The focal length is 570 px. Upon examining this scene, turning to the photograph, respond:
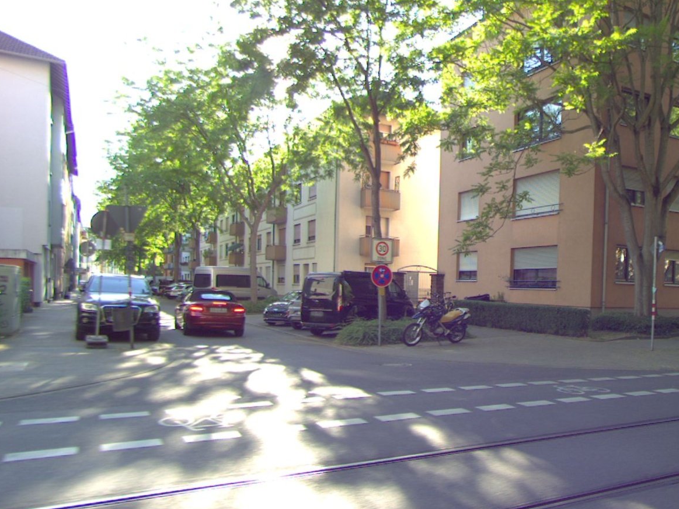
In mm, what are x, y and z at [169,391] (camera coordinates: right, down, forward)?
(-2337, 1848, 8383)

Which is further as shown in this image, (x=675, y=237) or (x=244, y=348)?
(x=675, y=237)

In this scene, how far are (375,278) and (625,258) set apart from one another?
1148 cm

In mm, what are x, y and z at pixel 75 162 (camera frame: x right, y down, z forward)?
(-23651, -7901, 57445)

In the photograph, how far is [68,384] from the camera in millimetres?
8744

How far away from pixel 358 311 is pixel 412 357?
719cm

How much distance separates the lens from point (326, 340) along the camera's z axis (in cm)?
1719

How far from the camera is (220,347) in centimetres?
1420

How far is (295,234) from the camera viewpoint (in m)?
42.9

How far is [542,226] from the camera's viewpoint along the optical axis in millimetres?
22360

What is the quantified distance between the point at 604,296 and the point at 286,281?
27.7m

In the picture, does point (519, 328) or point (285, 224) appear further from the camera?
point (285, 224)

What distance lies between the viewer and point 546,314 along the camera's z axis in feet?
58.6

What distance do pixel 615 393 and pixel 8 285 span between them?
14.2 meters

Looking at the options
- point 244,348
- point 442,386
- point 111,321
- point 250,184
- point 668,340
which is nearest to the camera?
point 442,386

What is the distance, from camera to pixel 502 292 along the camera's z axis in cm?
2447

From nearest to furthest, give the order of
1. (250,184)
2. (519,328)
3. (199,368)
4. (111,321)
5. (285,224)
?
(199,368) < (111,321) < (519,328) < (250,184) < (285,224)

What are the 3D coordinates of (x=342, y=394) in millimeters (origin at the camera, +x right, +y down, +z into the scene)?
(43, 1851, 7926)

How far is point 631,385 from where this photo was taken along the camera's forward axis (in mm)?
8492

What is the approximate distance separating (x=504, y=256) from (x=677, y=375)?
15024 millimetres

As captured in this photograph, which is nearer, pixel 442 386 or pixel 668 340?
pixel 442 386

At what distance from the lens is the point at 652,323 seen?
670 inches

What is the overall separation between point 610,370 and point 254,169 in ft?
86.9
